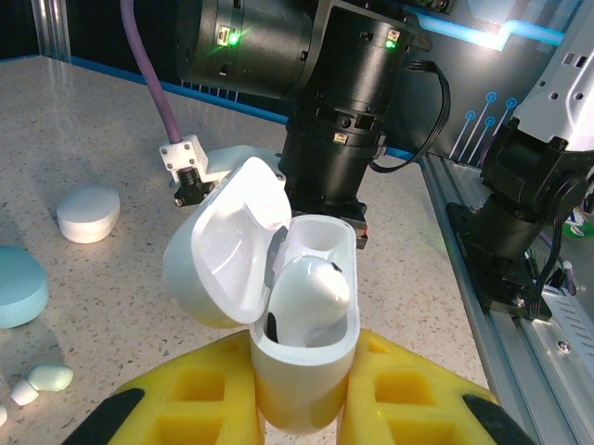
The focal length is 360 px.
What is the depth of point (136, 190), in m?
0.369
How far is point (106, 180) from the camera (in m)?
0.371
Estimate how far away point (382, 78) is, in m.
0.195
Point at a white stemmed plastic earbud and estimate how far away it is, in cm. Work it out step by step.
Location: (310, 297)
Opposite edges: (272, 291), (344, 315)
Size in pixels = √((344 - 272)² + (315 - 291)²) = 76 px
True size ≈ 1.4 cm
Distance = focal length × true size / size in pixels = 360 × 1.4 / 76 = 6.6 cm
